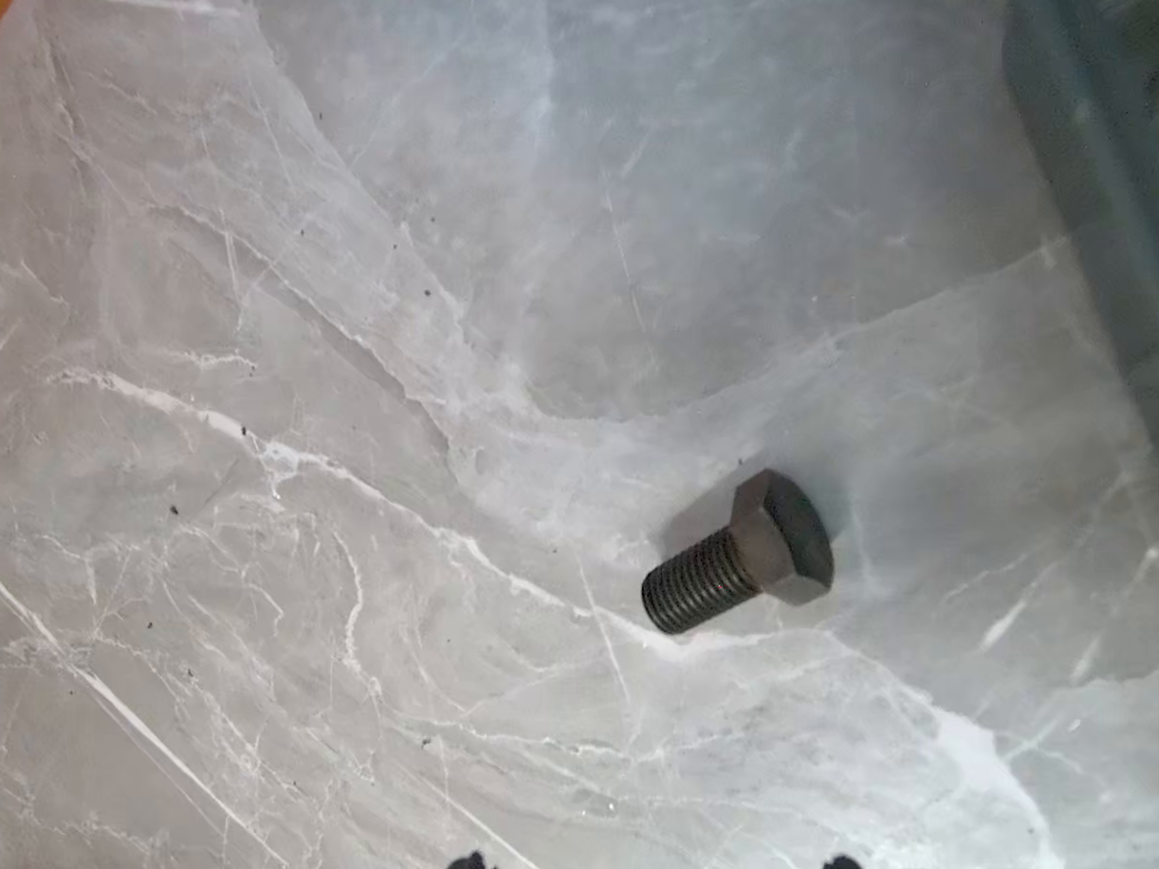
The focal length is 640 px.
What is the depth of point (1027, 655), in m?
0.129
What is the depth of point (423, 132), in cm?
17.5
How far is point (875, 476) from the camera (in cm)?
13.7
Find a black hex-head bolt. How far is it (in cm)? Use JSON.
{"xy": [770, 550], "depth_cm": 12.3}
